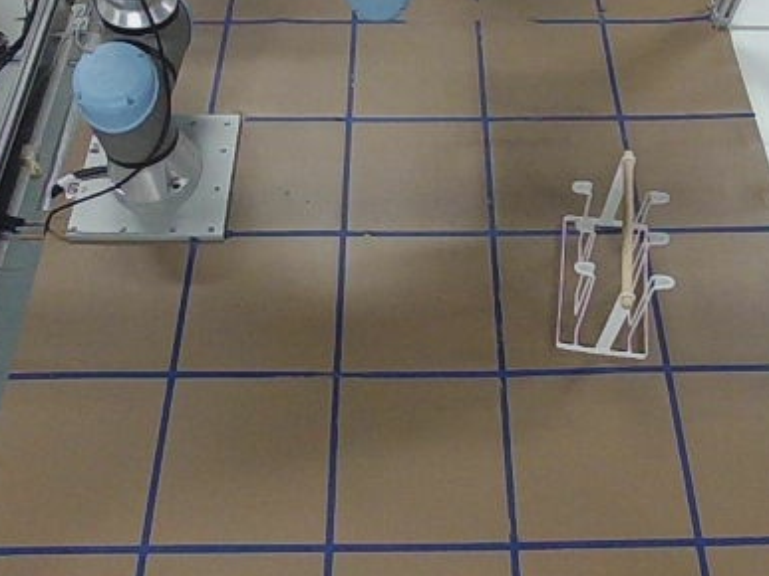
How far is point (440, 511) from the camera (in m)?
0.96
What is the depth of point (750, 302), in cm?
111.3
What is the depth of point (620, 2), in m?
1.44
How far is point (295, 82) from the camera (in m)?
1.35
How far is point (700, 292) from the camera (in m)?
1.12
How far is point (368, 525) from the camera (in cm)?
95.7
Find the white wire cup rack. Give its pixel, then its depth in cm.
(603, 257), 115.1 cm
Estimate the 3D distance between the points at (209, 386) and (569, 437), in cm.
51.4
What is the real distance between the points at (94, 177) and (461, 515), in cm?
79.8
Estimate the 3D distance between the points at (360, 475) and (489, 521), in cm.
18.2
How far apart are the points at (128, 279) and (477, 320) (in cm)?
54.8
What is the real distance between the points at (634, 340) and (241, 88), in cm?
81.5
